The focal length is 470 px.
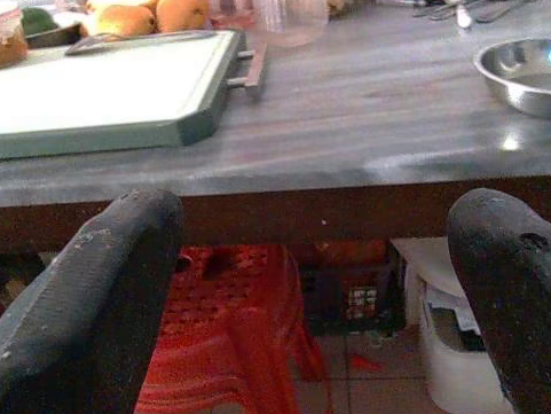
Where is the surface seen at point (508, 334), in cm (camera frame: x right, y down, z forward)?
(3.9, 2.1, 7.7)

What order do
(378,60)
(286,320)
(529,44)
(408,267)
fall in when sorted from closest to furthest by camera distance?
(529,44), (378,60), (286,320), (408,267)

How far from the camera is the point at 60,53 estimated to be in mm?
579

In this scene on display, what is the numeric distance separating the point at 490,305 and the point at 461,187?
244mm

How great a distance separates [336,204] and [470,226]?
23.9cm

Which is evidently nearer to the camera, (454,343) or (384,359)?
(454,343)

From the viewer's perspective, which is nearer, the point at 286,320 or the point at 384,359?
the point at 286,320

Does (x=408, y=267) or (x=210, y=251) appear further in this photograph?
(x=408, y=267)

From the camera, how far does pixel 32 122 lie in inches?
15.05

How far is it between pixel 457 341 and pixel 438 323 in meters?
0.04

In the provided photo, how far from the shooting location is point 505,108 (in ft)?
1.14

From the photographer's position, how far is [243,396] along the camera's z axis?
0.59m

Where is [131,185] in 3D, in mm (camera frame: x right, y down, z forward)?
(-101, -16, 329)

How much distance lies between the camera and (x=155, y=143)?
14.07 inches

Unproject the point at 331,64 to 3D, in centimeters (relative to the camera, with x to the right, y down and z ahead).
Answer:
(5.9, -14.9, 48.0)

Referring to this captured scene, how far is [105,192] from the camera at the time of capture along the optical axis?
33.4 centimetres

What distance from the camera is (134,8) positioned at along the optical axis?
0.61 m

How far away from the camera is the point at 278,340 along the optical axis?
59.6 centimetres

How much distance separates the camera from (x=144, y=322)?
79mm

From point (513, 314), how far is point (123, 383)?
6.2 centimetres

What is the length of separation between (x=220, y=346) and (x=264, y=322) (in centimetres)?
5.9

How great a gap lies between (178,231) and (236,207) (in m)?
0.24

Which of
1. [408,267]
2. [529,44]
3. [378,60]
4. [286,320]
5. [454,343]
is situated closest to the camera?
[529,44]
